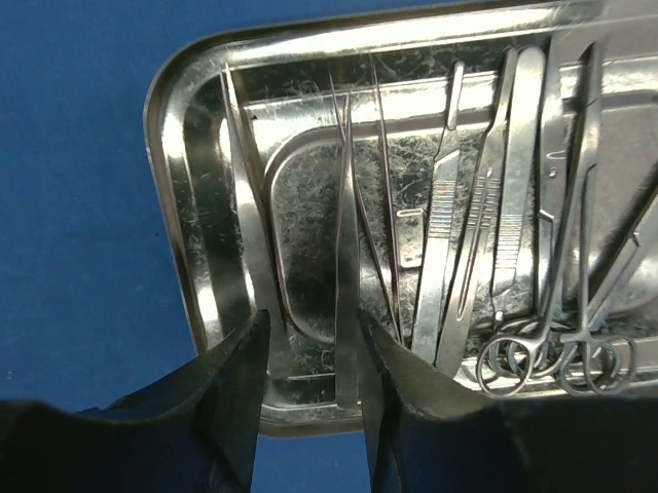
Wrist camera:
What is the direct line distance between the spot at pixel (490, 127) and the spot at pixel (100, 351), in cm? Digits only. 18.7
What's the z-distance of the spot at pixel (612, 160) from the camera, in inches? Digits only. 6.1
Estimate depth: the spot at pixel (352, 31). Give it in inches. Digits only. 5.5
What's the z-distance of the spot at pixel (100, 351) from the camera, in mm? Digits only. 174
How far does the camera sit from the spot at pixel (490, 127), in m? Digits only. 0.150
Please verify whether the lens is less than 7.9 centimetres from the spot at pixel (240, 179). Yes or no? No.
